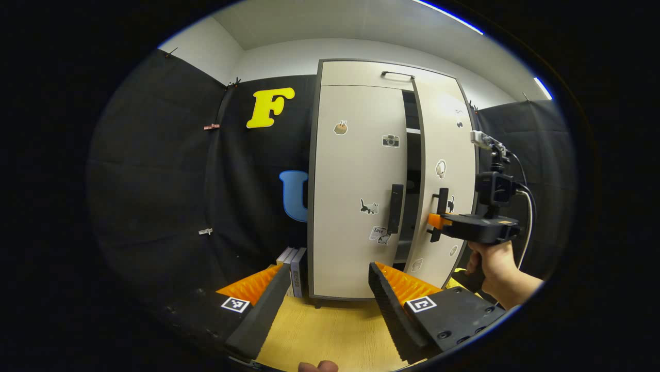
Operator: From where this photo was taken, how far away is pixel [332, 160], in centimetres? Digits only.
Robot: 44.2
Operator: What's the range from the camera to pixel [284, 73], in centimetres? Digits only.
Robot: 81.3
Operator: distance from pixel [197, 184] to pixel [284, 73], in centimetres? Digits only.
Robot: 93.9
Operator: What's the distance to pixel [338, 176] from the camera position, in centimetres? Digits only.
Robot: 44.6
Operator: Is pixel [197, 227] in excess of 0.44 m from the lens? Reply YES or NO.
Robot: YES
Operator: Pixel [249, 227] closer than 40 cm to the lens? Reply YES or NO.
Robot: NO
